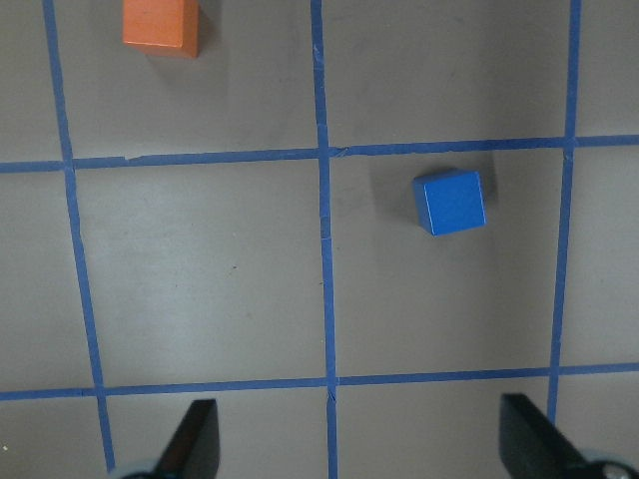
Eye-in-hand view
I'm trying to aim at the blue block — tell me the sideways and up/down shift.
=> 10.0 centimeters to the right / 6.5 centimeters up
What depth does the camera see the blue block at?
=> 40.7 centimeters
